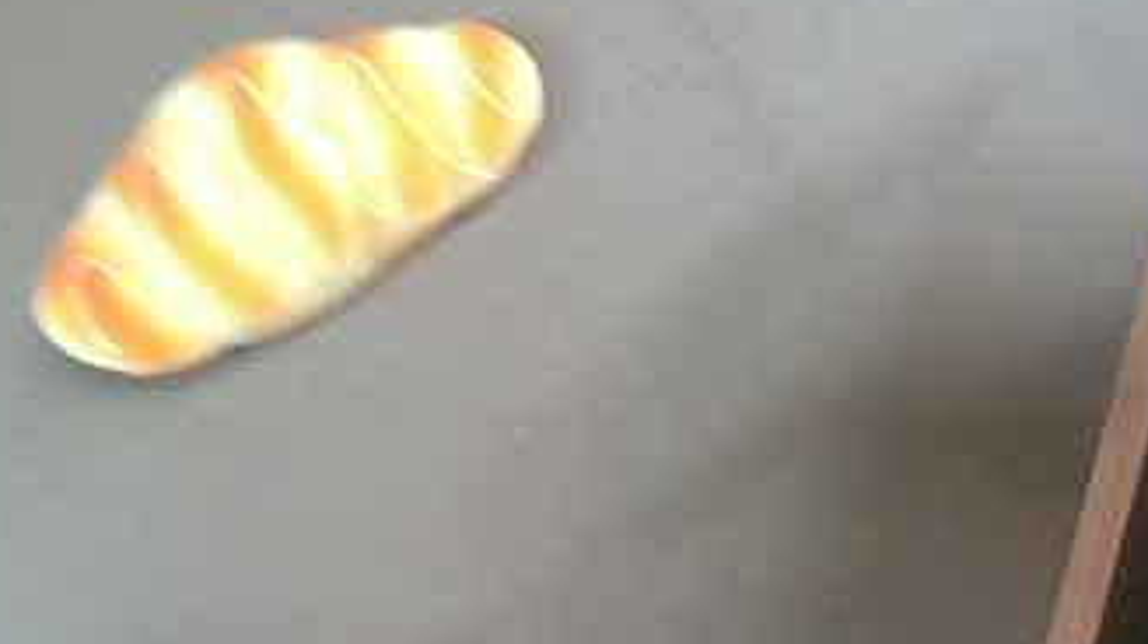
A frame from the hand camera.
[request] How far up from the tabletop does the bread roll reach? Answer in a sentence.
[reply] It stands 3.5 cm high.
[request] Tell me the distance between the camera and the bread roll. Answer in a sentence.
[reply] That's 32.2 cm.
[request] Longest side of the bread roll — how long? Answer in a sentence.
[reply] I'd put the bread roll at 13.0 cm.
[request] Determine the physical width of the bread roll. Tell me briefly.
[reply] roughly 6.3 cm
